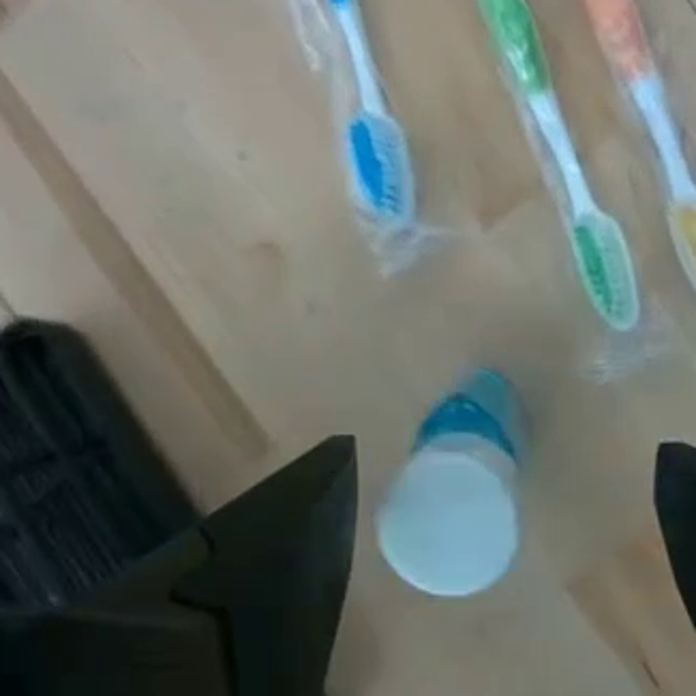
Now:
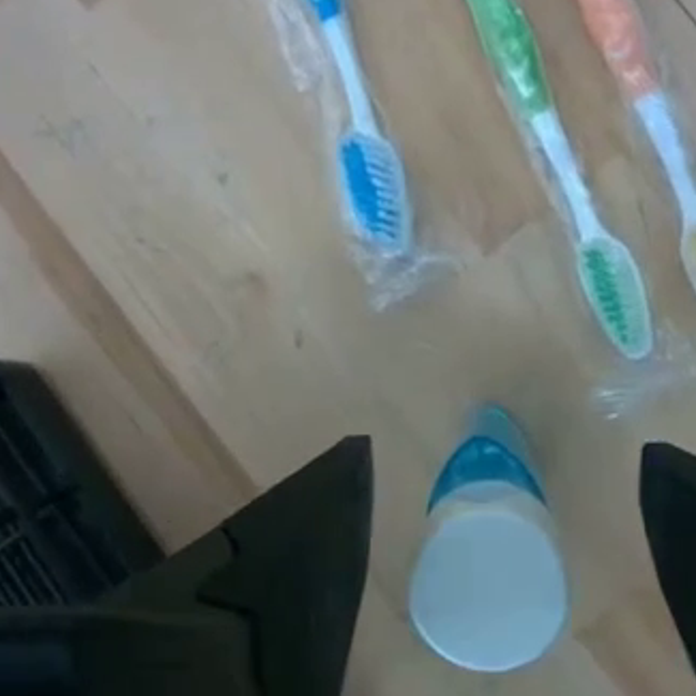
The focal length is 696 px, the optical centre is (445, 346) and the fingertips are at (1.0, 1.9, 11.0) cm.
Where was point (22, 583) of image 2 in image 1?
[65, 523]
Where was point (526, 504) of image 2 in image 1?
[492, 455]
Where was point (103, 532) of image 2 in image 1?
[135, 480]
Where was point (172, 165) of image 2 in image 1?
[197, 142]
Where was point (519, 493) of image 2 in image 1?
[488, 446]
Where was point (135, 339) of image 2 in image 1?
[163, 303]
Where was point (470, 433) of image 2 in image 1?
[455, 391]
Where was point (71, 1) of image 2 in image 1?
out of view
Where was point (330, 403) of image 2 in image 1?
[338, 365]
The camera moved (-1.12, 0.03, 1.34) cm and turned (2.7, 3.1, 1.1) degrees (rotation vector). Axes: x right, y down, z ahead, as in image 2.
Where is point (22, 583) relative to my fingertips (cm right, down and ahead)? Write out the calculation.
Same point in image 1: (65, 523)
Lens distortion: small, but the shift is too small to rely on once the turn is undone
Estimated depth ≈ 18.0 cm
Right of the camera ≈ -11.1 cm
Down from the camera ≈ 6.2 cm
Offset = (right, down, depth) − fingertips = (-11.1, 6.2, 18.0) − (1.0, 1.9, 11.0) = (-12.1, 4.3, 7.0) cm
If I closed now, would that point be between the fingertips? no
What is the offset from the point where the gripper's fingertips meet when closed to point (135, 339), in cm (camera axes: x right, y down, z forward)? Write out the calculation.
Same point in image 1: (163, 303)
Lens distortion: small
With the camera's turn undone = (163, 303) rotated by (-2.7, -3.1, -1.1) degrees = (118, 341)
Parallax in x = 118 − 135 = -17 px
Pixels from centre = 118 − 445 = -327 px
Depth = (focal length × move right − pixels from centre × move ahead) / parallax = (696 × (-1.12) − (-327) × 1.34) / (-17) = (-779.52 − (-438.18)) / (-17) = -341.34 / (-17) = 20.1 cm
Right of the camera = (x − centre x) × depth / focal length = (135 − 445) × 20.1 / 696 = -9.0 cm
Down from the camera = (y − centre y) × depth / focal length = (339 − 346) × 20.1 / 696 = -0.2 cm
Offset = (right, down, depth) − fingertips = (-9.0, -0.2, 20.1) − (1.0, 1.9, 11.0) = (-10.0, -2.1, 9.1) cm
If I closed now, would that point be between the fingertips? no
